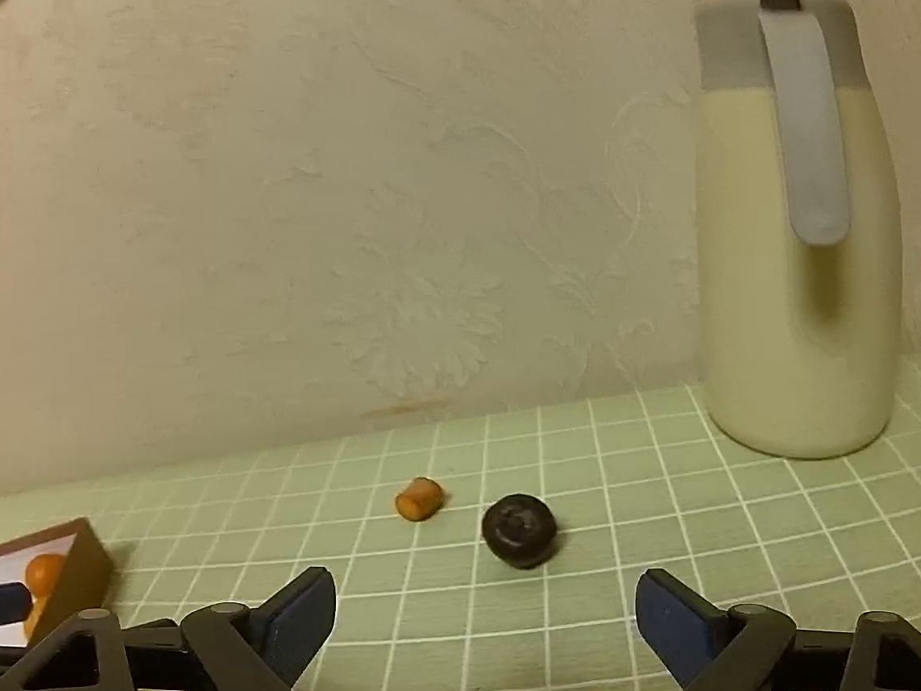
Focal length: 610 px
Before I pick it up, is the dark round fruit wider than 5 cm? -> no
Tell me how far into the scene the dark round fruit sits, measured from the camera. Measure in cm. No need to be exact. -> 31
